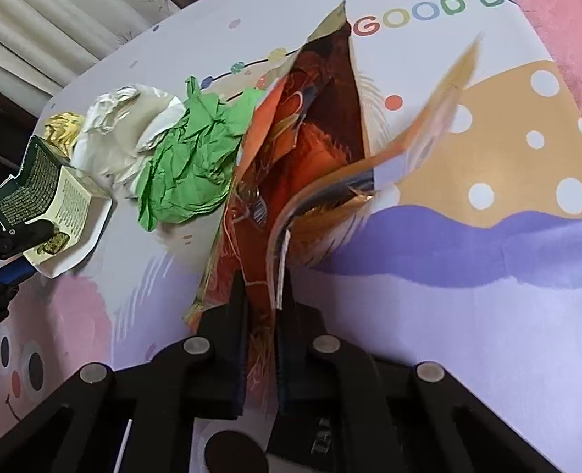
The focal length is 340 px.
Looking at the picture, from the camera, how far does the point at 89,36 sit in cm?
53.3

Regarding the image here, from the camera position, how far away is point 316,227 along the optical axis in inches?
6.72

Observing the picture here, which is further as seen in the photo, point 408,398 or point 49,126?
point 49,126

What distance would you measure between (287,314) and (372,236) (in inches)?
3.13

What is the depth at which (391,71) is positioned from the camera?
18.0 centimetres

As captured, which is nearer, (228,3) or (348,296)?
(348,296)

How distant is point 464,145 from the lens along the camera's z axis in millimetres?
150

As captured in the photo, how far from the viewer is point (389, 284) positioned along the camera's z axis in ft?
0.493

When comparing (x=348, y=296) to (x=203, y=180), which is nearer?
(x=348, y=296)

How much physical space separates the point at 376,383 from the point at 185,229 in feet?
0.572

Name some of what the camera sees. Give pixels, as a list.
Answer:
- red snack wrapper [299,150]

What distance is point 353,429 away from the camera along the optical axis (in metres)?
0.057

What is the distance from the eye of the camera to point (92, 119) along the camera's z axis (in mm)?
193

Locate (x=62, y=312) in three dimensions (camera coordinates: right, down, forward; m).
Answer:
(-0.207, 0.079, 0.257)

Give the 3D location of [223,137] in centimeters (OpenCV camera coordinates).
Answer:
(-3.8, -5.5, 18.0)

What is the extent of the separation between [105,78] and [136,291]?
1.061ft

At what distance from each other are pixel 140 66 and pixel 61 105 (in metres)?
0.228

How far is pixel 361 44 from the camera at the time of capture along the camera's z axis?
0.640ft
